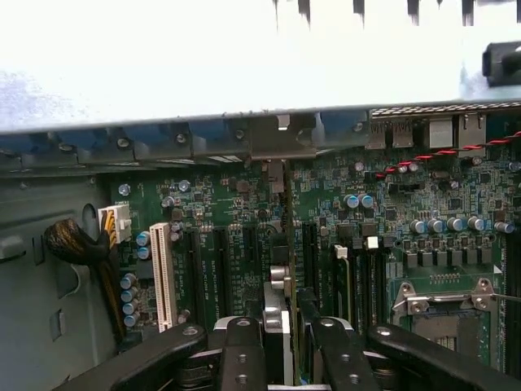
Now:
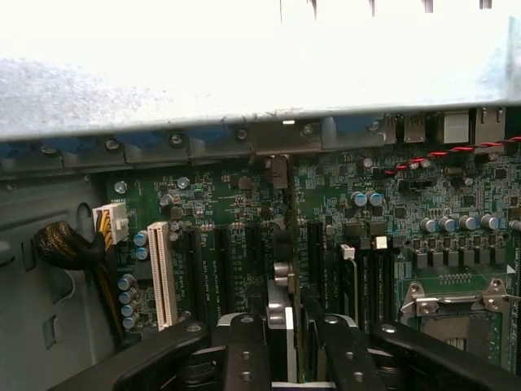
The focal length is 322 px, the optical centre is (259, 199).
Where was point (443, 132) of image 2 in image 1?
[428, 137]
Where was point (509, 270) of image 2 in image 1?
[495, 270]
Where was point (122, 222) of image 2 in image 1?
[125, 223]
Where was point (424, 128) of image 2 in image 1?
[411, 134]
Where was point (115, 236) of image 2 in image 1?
[118, 235]
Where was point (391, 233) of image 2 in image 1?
[383, 234]
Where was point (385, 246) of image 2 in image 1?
[376, 246]
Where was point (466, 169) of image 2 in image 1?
[453, 173]
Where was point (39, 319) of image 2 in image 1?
[46, 312]
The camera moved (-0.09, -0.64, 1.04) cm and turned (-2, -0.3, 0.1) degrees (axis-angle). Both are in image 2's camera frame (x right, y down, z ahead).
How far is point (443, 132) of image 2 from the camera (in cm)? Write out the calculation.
In image 1: (428, 137)
Lens distortion: small
Without the rotation = (428, 137) rotated by (2, 0.3, -0.1) degrees = (431, 125)
Parallax in x = 431 - 443 = -12 px
Pixels from centre = 431 - 259 = 172 px
Depth = (focal length * move right - pixels from centre * move ahead) / parallax = (322 * (-0.09) - 172 * 1.04) / (-12) = (-28.98 - 178.88) / (-12) = -207.86 / (-12) = 17.3 cm
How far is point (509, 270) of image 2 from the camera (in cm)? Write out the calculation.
In image 1: (495, 270)
Lens distortion: small
Without the rotation = (495, 270) rotated by (2, 0.3, -0.1) degrees = (496, 258)
Parallax in x = 496 - 509 = -13 px
Pixels from centre = 496 - 259 = 237 px
Depth = (focal length * move right - pixels from centre * move ahead) / parallax = (322 * (-0.09) - 237 * 1.04) / (-13) = (-28.98 - 246.48) / (-13) = -275.46 / (-13) = 21.2 cm
